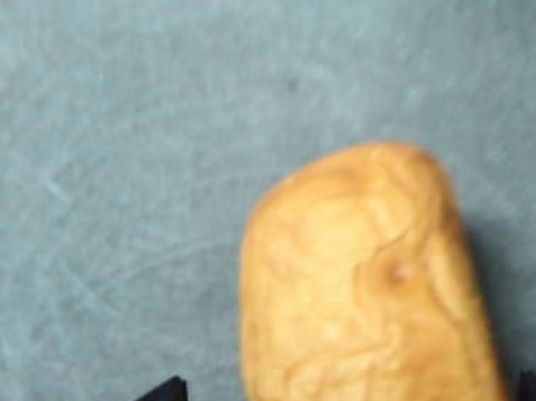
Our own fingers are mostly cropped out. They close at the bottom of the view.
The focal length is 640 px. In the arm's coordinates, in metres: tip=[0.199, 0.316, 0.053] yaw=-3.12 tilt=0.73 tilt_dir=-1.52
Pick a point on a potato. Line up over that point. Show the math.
Potato: at (376, 374)
Going straight down, the gripper lands at: (356, 396)
Gap right in the picture ~ 0.004 m
Gap up in the picture ~ 0.001 m
Picture right, in the arm's axes = (cos(yaw), sin(yaw)) = (cos(-3.12), sin(-3.12)) = (-1.000, -0.022)
Picture up, in the arm's axes = (-sin(yaw), cos(yaw)) = (0.022, -1.000)
Move = gap right * picture right + gap up * picture up = 0.004 * (-1.000, -0.022) + 0.001 * (0.022, -1.000) = (-0.004, -0.001) m
Goal = tip + move = (0.199, 0.316) + (-0.004, -0.001) = (0.195, 0.315) m
Length of the move = sqrt((-0.004)**2 + (-0.001)**2) = 0.004 m
Lined up already (within 0.02 m)? 0.004 < 0.02, so yes
